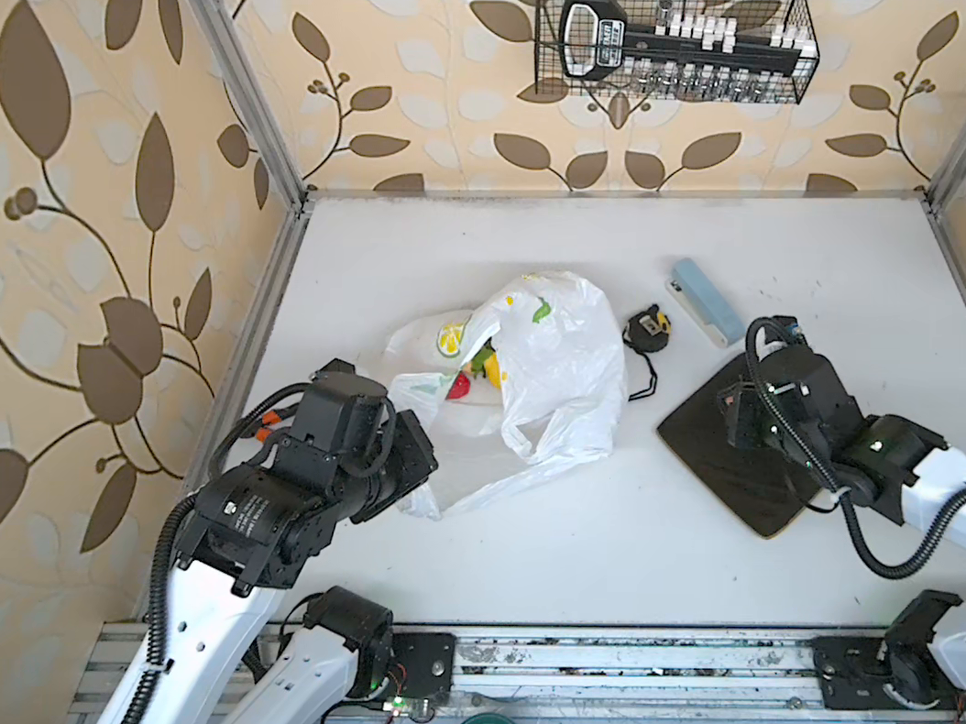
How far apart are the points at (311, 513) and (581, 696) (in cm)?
44.4
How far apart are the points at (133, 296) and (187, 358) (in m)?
0.15
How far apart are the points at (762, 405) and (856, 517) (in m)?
0.18
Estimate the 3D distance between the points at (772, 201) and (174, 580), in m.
1.05
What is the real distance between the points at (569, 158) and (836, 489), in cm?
77.2
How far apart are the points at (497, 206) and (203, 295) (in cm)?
48.8
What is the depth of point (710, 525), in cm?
86.3
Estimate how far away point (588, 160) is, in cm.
120.4
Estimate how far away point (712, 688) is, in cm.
74.7
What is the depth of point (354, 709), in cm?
72.2
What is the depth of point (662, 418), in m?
0.94
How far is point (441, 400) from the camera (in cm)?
73.6
